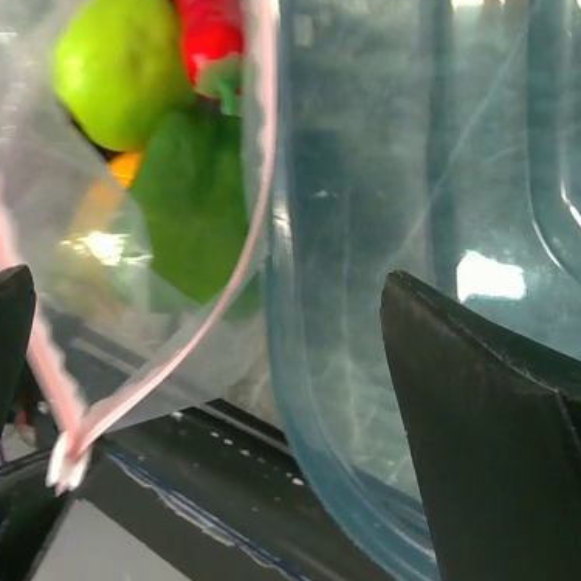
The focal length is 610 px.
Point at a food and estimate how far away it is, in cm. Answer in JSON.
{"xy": [121, 76], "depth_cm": 27.1}
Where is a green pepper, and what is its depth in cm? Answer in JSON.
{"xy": [186, 189], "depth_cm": 25.7}
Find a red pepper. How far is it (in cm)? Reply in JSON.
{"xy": [209, 14], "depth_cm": 24.0}
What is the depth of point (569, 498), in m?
0.067
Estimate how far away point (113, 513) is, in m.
0.461
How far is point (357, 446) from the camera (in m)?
0.316
